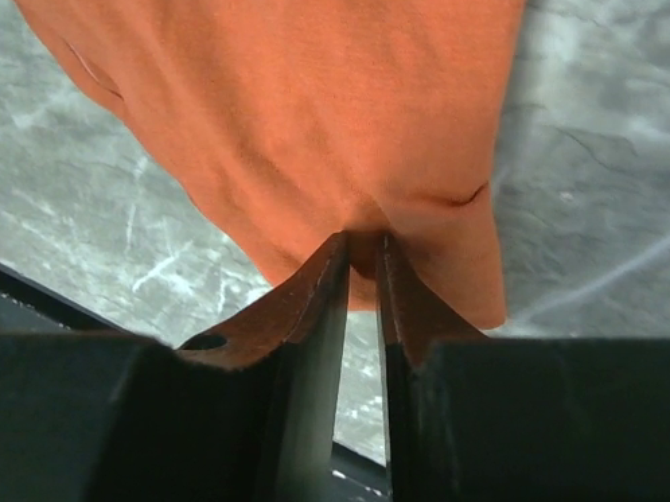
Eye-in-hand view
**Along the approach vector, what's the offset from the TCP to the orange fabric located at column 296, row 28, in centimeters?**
Approximately 2.6cm.

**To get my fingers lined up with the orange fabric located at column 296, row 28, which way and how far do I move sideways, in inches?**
Left by 0.6in.

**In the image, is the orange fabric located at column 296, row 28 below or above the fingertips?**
Above.

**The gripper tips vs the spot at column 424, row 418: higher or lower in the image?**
Higher.

